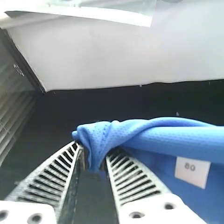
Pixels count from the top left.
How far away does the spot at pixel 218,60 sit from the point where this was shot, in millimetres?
Roughly 555 mm.

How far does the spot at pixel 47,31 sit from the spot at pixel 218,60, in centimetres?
I get 45.4 cm.

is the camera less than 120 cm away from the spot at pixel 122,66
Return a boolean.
True

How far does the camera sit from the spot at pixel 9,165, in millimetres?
The camera is 551 mm from the spot at pixel 9,165.

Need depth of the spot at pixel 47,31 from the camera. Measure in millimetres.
562 mm.

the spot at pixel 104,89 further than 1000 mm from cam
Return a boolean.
False

